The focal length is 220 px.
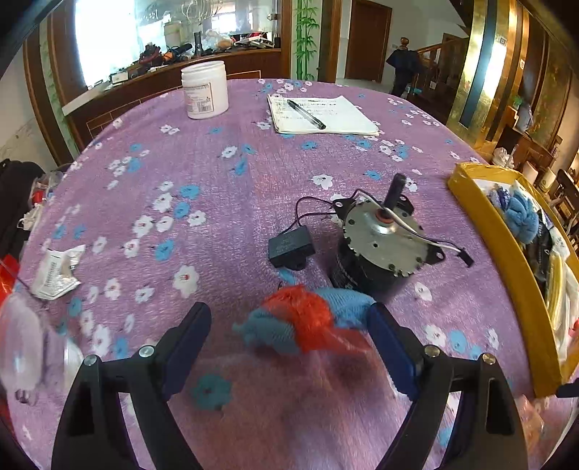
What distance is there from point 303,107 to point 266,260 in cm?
34.7

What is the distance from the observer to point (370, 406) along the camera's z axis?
0.106 meters

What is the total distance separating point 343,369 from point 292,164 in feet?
0.713

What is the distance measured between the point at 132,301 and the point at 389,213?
19.7 cm

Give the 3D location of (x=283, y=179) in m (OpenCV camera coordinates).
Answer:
(-0.006, -0.069, 0.232)

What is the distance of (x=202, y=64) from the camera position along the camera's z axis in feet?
0.960

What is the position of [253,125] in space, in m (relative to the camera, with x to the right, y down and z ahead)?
(-0.057, -0.188, 0.318)

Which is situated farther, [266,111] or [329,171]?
[266,111]

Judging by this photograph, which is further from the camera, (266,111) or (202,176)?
(266,111)

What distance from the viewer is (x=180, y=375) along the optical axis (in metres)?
0.069

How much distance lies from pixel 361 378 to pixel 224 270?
12.5 cm

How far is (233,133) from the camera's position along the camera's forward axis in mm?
302

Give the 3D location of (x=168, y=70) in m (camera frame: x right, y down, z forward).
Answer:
(-0.543, -0.783, 0.662)

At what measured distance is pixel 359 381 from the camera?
0.385 feet

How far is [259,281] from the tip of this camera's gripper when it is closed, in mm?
38

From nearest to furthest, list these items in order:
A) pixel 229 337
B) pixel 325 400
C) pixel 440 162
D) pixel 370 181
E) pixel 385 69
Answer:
1. pixel 325 400
2. pixel 229 337
3. pixel 370 181
4. pixel 440 162
5. pixel 385 69

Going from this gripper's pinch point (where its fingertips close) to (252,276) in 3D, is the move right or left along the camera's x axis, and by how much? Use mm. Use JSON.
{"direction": "left", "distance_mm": 27}

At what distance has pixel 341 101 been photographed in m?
0.403

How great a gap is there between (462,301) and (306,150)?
25.0 centimetres

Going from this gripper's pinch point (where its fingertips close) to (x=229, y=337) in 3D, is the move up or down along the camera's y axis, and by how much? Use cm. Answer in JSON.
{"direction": "down", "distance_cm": 2.7}

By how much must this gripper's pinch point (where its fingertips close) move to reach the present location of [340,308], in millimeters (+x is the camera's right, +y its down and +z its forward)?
(27, 0, -18)

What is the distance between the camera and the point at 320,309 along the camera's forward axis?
0.366 feet

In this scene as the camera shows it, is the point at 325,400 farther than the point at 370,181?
No

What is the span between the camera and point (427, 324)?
0.138m

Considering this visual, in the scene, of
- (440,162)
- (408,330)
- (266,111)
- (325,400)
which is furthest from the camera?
(266,111)

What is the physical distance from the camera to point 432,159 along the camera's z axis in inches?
11.37

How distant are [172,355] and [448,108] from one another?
333.3cm
